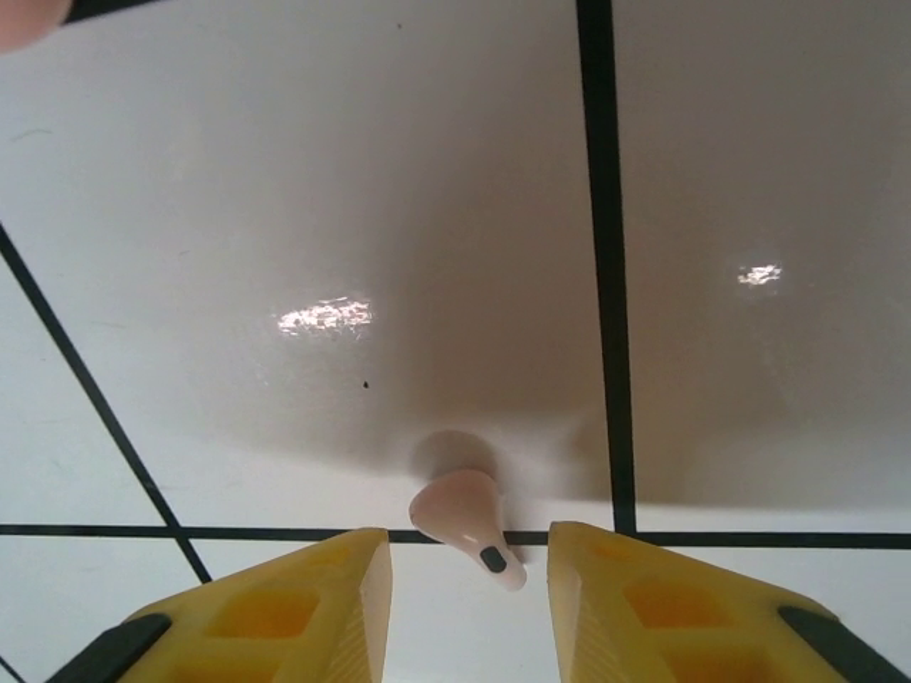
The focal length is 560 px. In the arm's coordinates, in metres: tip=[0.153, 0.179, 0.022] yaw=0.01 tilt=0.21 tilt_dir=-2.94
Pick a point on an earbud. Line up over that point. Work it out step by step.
Earbud: at (457, 508)
Spot straight below the gripper: (471, 538)
Gap right in the picture ≈ -0.003 m
Gap up in the picture ≈ 0.004 m
Picture right, in the arm's axes = (cos(yaw), sin(yaw)) = (cos(0.01), sin(0.01)) = (1.000, 0.010)
Picture up, in the arm's axes = (-sin(yaw), cos(yaw)) = (-0.010, 1.000)
Move = gap right · picture right + gap up · picture up = -0.003 · (1.000, 0.010) + 0.004 · (-0.010, 1.000) = (-0.003, 0.004) m
New position = tip + move = (0.153, 0.179) + (-0.003, 0.004) = (0.150, 0.183) m
Length of the move = √((-0.003)² + 0.004²) = 0.005 m
Lined up before the move (within 0.02 m)? 0.005 < 0.02, so yes
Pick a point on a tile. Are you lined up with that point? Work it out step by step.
Tile: at (308, 249)
Spot straight below the gripper: (471, 538)
Gap right in the picture ≈ -0.026 m
Gap up in the picture ≈ 0.047 m
Picture right, in the arm's axes = (cos(yaw), sin(yaw)) = (cos(0.01), sin(0.01)) = (1.000, 0.010)
Picture up, in the arm's axes = (-sin(yaw), cos(yaw)) = (-0.010, 1.000)
Move = gap right · picture right + gap up · picture up = -0.026 · (1.000, 0.010) + 0.047 · (-0.010, 1.000) = (-0.026, 0.047) m
New position = tip + move = (0.153, 0.179) + (-0.026, 0.047) = (0.127, 0.226) m
Length of the move = √((-0.026)² + 0.047²) = 0.054 m
Lined up (within 0.02 m)? 0.054 ≥ 0.02, so no
